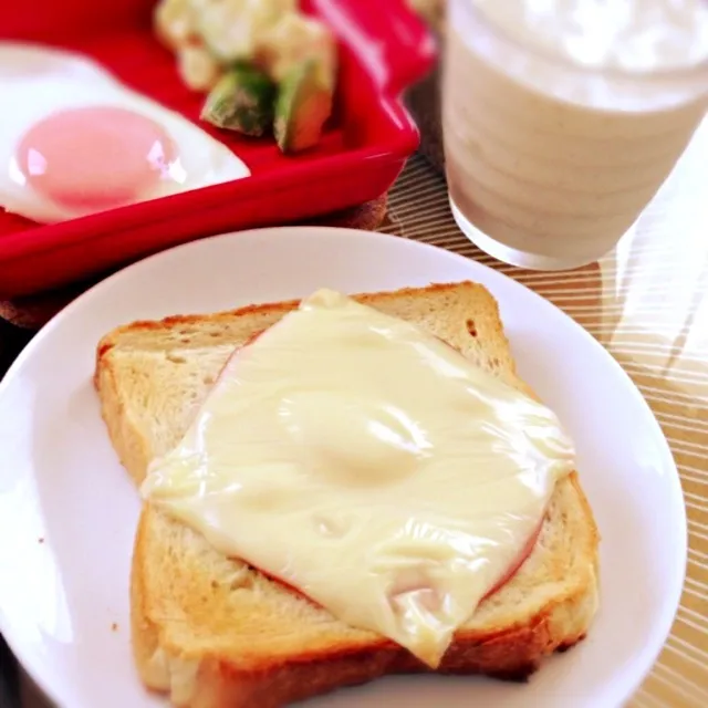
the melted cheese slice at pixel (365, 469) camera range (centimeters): 32.3
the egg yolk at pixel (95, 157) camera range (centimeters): 40.1
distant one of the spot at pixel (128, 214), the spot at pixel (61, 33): spot at pixel (61, 33)
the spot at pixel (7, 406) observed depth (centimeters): 34.3
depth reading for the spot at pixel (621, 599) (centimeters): 33.2
